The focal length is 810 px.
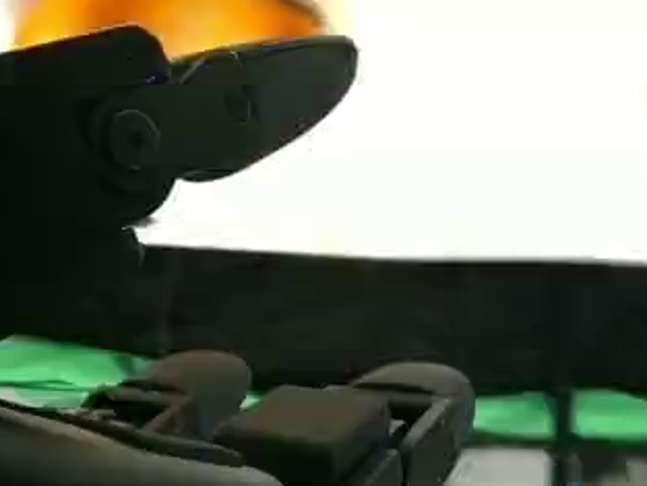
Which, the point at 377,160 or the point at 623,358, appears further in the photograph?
the point at 623,358

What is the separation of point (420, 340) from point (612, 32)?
0.681m

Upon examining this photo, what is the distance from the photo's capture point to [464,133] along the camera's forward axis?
34.7 centimetres

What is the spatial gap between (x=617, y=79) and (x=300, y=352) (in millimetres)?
670

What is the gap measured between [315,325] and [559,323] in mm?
273

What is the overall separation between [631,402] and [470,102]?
665 mm

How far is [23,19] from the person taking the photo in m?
0.276

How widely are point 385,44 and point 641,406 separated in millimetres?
726

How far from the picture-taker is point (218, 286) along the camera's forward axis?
3.116 ft

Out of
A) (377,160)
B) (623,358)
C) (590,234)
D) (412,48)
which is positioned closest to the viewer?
(412,48)

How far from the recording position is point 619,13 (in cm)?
24.1

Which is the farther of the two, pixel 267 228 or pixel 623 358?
pixel 623 358

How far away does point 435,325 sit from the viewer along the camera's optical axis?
91.5 centimetres

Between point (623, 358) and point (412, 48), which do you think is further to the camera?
point (623, 358)

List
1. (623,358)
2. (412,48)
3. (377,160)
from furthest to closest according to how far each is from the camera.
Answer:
(623,358), (377,160), (412,48)

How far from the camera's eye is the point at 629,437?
3.157 feet

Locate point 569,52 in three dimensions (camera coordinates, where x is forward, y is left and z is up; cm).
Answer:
(26.7, -8.0, 6.2)

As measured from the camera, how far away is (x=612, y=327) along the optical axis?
2.946ft

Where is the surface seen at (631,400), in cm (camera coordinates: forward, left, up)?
(87.3, -33.4, -17.1)

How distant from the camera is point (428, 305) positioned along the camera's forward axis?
0.923 m

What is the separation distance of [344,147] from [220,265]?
0.596 meters

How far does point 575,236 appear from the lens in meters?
0.508

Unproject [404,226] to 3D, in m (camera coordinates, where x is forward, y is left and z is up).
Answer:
(0.515, -0.051, 0.010)
